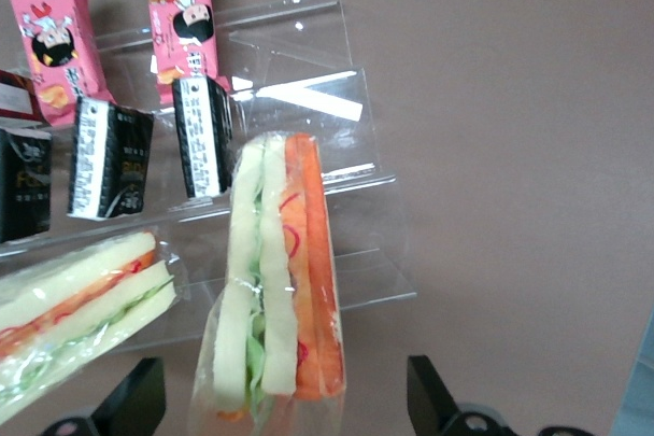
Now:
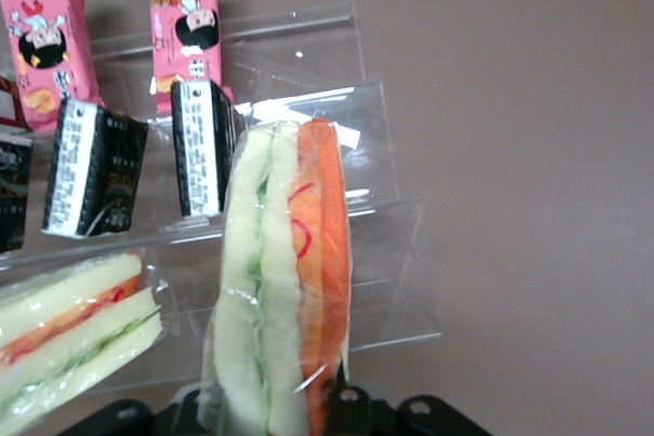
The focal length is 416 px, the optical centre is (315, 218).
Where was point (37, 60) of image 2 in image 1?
[49, 59]
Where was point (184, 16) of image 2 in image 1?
[180, 12]
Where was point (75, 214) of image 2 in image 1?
[96, 199]
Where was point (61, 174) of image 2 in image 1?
[81, 165]
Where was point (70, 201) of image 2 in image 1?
[90, 188]
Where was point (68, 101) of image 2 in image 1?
[82, 100]
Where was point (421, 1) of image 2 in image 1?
out of view
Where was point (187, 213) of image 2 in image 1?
[192, 195]
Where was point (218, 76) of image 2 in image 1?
[215, 67]
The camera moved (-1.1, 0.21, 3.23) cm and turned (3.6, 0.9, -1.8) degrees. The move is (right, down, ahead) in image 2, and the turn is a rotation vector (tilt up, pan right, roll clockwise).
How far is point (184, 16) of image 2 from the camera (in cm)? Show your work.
Match in image 1: (180, 12)
Lens distortion: small
With the camera's turn undone = (180, 12) rotated by (-3.6, -0.9, 1.8) degrees = (183, 39)
Shift in y = 39 - 16 = 23 px
Pixels from centre = 39 - 218 = -179 px
Depth = (focal length · move down - pixels from centre · move ahead) / shift = (416 · 0.21 - (-179) · 3.23) / 23 = (87.36 - (-578.17)) / 23 = 665.53 / 23 = 28.9 cm
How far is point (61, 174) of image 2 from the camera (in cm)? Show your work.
Match in image 1: (81, 165)
Lens distortion: small
With the camera's turn undone = (81, 165) rotated by (-3.6, -0.9, 1.8) degrees = (75, 184)
Shift in x = 75 - 61 = 14 px
Pixels from centre = 75 - 315 = -240 px
Depth = (focal length · move right - pixels from centre · move ahead) / shift = (416 · (-1.1) - (-240) · 3.23) / 14 = (-457.6 - (-775.2)) / 14 = 317.6 / 14 = 22.7 cm
